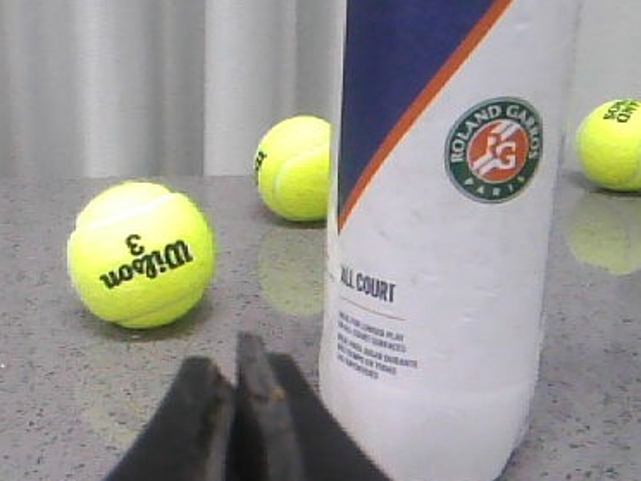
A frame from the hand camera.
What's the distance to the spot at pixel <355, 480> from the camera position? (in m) Estimated at 0.08 m.
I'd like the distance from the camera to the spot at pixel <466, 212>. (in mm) 248 mm from the camera.
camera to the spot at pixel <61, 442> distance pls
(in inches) Estimated at 12 in.
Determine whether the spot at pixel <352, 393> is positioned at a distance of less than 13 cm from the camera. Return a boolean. false
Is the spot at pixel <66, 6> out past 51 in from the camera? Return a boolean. false
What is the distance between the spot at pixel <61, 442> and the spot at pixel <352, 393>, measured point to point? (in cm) 11 cm or so.
